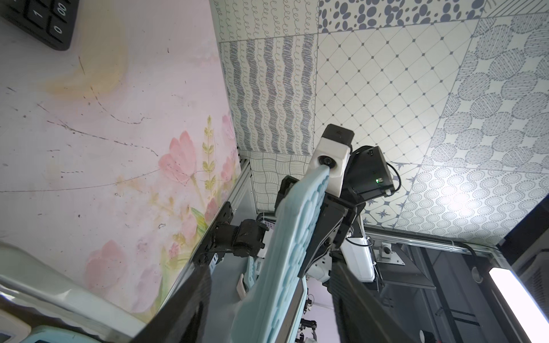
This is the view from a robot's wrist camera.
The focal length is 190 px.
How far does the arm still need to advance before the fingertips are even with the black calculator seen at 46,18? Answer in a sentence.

The gripper's remaining advance to be level with the black calculator seen at 46,18 is 6.6 inches.

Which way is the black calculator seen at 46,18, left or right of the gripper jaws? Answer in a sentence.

Horizontally, the black calculator seen at 46,18 is offset from the gripper to the left.

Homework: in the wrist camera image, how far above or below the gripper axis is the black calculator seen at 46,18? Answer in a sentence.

The up/down move of the end effector in its own frame that lines it up with the black calculator seen at 46,18 is 4.9 inches up.

